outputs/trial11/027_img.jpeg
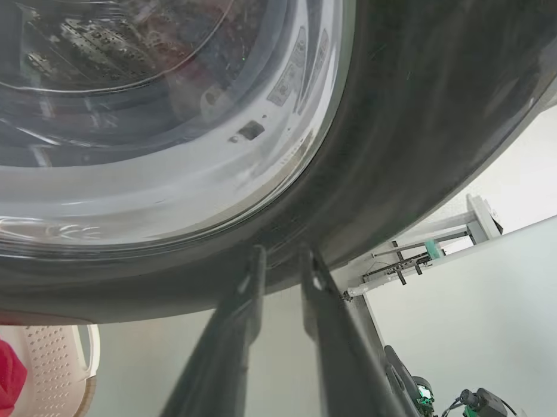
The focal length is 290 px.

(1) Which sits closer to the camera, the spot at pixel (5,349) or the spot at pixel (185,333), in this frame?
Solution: the spot at pixel (5,349)
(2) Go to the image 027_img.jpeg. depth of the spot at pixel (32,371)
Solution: 0.386 m
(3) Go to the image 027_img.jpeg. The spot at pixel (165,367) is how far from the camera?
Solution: 0.559 m
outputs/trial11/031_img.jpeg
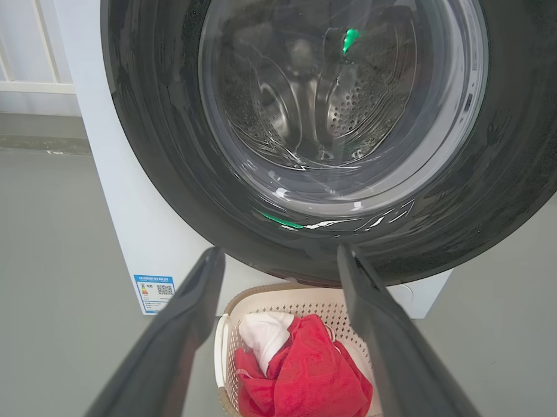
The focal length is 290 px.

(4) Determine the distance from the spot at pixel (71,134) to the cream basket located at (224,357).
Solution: 0.909 m
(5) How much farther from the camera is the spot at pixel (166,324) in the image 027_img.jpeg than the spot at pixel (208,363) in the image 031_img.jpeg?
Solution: 0.110 m
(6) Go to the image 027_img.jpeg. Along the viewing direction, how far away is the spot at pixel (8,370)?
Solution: 0.362 m
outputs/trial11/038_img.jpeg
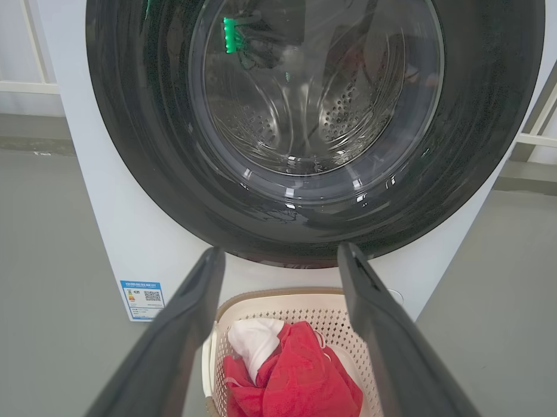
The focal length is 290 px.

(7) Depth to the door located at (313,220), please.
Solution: 0.406 m
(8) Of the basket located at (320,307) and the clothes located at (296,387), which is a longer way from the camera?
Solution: the basket
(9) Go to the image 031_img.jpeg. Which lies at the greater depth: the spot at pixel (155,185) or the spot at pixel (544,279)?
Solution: the spot at pixel (544,279)
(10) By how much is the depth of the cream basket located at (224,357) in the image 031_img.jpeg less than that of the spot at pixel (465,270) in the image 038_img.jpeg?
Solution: 0.358 m
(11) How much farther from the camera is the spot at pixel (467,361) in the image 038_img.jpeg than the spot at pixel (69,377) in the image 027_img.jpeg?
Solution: 0.166 m
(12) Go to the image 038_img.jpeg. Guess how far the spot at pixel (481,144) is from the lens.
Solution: 0.334 m
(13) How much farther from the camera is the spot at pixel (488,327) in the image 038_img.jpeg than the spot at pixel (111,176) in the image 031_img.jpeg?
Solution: 0.208 m
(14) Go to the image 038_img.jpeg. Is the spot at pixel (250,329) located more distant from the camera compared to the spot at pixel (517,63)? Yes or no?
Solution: yes
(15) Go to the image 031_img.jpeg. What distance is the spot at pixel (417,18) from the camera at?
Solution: 0.294 m
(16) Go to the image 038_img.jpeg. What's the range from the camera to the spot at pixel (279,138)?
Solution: 0.389 m
